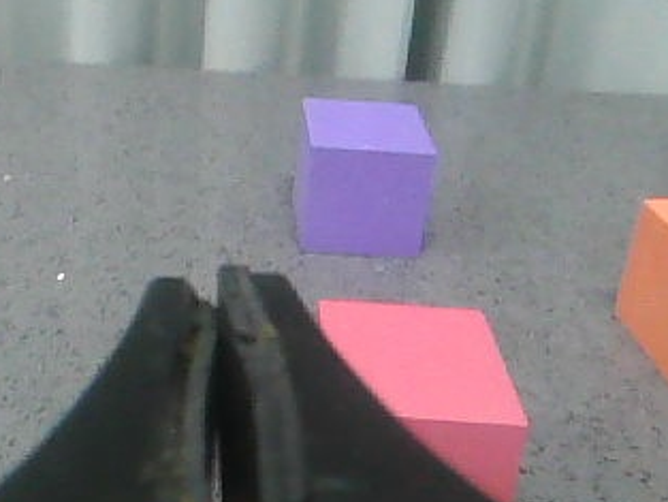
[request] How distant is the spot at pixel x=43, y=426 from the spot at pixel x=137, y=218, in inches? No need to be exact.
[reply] Approximately 6 inches.
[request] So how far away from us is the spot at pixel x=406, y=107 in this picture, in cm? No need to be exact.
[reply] Around 55 centimetres.
